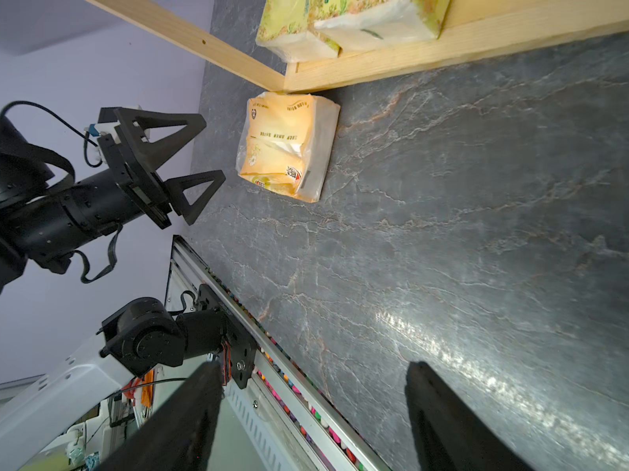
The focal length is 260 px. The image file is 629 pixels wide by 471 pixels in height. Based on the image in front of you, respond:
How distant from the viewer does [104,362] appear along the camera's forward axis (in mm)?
303

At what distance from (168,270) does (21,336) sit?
274 millimetres

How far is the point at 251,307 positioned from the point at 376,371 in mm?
201

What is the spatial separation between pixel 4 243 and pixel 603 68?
45.2 centimetres

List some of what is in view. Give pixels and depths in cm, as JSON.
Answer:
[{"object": "base rail", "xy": [297, 377], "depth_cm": 29.9}]

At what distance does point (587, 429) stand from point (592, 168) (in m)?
0.125

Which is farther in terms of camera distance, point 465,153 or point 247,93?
point 247,93

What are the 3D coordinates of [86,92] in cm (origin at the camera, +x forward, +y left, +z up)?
(47.4, 42.1, 24.7)

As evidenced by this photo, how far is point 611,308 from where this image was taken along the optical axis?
134 mm

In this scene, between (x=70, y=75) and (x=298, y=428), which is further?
(x=70, y=75)

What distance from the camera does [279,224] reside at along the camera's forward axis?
32.9cm

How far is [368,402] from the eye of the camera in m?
0.229

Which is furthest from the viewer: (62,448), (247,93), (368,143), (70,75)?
(62,448)

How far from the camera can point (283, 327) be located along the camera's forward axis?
315 millimetres

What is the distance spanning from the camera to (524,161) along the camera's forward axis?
0.526 feet

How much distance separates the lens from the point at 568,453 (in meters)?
0.143

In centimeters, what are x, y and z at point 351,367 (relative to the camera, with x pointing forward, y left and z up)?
(24.2, -3.4, -11.1)

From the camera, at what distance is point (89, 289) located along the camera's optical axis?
0.559 meters
